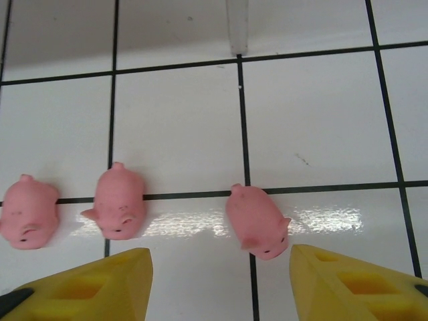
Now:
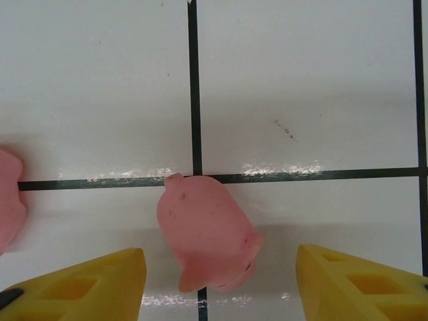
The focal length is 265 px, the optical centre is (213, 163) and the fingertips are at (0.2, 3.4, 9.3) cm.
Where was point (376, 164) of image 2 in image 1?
[367, 180]
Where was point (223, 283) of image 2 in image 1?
[268, 249]
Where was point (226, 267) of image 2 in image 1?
[269, 237]
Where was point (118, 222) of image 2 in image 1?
[200, 218]
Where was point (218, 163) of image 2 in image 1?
[261, 182]
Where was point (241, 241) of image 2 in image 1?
[277, 223]
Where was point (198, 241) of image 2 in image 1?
[252, 221]
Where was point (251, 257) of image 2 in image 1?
[283, 231]
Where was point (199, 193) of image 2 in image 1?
[251, 194]
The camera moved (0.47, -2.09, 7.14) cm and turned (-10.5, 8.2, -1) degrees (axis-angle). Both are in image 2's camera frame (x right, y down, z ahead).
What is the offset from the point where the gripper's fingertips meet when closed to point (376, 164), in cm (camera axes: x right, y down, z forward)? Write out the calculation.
In image 1: (367, 180)
Lens distortion: small
Corrected for the turn = (367, 180) rotated by (10.5, -8.2, 1) degrees = (320, 134)
Parallax in x = 320 − 376 = -56 px
Pixels from centre = 320 − 213 = 107 px
Depth = (focal length × move right − pixels from centre × move ahead) ÷ parallax = (265 × 0.47 − 107 × 7.14) ÷ (-56) = (124.55 − 763.98) ÷ (-56) = -639.43 ÷ (-56) = 11.4 cm
Right of the camera = (x − centre x) × depth ÷ focal length = (376 − 213) × 11.4 ÷ 265 = 7.0 cm
Down from the camera = (y − centre y) × depth ÷ focal length = (164 − 163) × 11.4 ÷ 265 = 0.0 cm
From the fingertips = (right, down, depth) − fingertips = (7.0, 0.0, 11.4) − (0.2, 3.4, 9.3) = (6.8, -3.4, 2.1) cm
Would closing now pinch that exact spot? no
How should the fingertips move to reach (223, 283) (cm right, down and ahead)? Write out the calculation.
In image 1: (268, 249)
Lens distortion: small
Corrected for the turn = (268, 249) rotated by (10.5, -8.2, 1) degrees = (227, 197)
Parallax in y = 197 − 283 = -86 px
Pixels from centre = 197 − 163 = 34 px
Depth = (focal length × move down − pixels from centre × move ahead) ÷ parallax = (265 × (-2.09) − 34 × 7.14) ÷ (-86) = (-553.85 − 242.76) ÷ (-86) = -796.61 ÷ (-86) = 9.3 cm
Right of the camera = (x − centre x) × depth ÷ focal length = (223 − 213) × 9.3 ÷ 265 = 0.4 cm
Down from the camera = (y − centre y) × depth ÷ focal length = (283 − 163) × 9.3 ÷ 265 = 4.2 cm
From the fingertips = (right, down, depth) − fingertips = (0.4, 4.2, 9.3) − (0.2, 3.4, 9.3) = (0.2, 0.8, 0.0) cm
Would closing now pinch that exact spot? yes
